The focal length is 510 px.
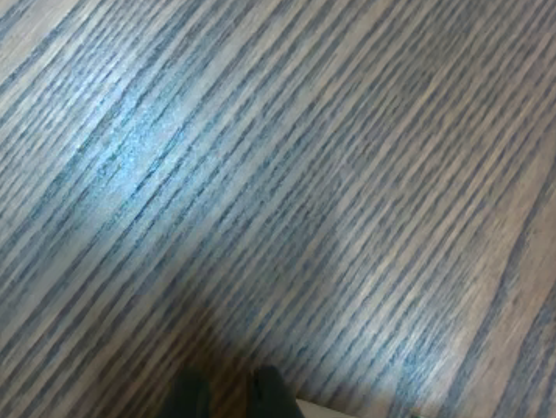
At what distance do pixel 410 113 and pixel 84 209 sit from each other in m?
0.081

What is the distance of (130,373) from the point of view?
11.0 cm

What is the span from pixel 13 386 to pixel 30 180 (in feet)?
0.150

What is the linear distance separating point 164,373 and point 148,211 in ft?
0.121

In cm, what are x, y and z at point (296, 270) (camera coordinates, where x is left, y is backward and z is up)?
(-0.4, -11.9, -1.4)

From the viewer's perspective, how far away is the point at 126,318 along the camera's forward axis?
11.1 cm

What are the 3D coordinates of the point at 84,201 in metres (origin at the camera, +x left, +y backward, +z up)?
(0.044, -0.111, 0.002)

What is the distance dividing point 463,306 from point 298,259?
0.042 m

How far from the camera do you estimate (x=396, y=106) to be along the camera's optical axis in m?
0.127

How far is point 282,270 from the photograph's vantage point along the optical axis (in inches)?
4.66

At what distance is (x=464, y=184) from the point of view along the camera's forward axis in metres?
0.129

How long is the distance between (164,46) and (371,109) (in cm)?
5.2

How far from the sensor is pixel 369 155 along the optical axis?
0.410 feet

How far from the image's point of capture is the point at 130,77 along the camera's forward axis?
0.116 m

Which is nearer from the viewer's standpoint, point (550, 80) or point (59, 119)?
point (59, 119)

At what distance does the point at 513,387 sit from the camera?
126 millimetres

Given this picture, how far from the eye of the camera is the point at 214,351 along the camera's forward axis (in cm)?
11.4

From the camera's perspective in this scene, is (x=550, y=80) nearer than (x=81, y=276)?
No

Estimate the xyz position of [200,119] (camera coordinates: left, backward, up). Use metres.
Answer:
(0.019, -0.118, 0.021)

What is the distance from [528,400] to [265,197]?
7.9cm
